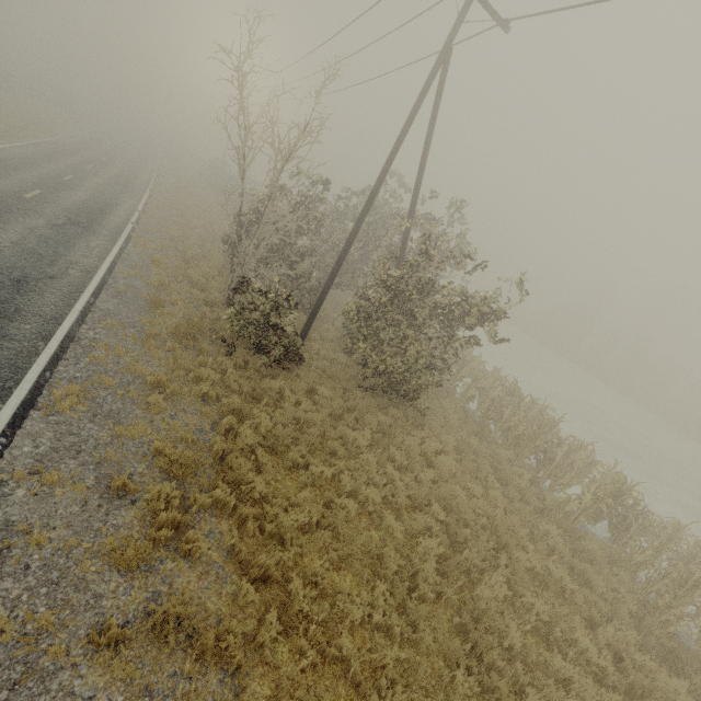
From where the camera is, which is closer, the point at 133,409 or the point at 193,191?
the point at 133,409

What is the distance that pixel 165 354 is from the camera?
31.5ft

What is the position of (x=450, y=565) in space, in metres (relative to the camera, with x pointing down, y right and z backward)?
(4.33, 2.02, -7.05)

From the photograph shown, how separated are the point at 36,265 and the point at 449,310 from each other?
12372 millimetres

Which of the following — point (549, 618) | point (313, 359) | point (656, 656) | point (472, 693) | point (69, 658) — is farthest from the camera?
point (313, 359)

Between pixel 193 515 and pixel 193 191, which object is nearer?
pixel 193 515

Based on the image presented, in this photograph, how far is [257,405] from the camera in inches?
365

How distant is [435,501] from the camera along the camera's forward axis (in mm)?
8766

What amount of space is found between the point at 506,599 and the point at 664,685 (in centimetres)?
276

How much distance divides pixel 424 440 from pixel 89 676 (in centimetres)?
895

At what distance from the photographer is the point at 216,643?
4.20 meters

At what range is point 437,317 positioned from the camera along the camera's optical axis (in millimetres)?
10984

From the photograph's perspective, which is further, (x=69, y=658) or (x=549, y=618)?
(x=549, y=618)

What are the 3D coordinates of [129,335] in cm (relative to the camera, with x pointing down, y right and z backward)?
(-40, -601, -955)

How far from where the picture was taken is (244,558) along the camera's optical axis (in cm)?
553

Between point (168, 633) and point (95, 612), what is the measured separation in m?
0.92

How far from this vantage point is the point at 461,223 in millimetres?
15688

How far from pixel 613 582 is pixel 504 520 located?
10.1 ft

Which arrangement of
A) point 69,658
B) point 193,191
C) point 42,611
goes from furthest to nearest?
point 193,191
point 42,611
point 69,658

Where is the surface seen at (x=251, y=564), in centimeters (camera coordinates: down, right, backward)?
(340, -157, -556)

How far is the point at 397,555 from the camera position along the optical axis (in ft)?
21.6
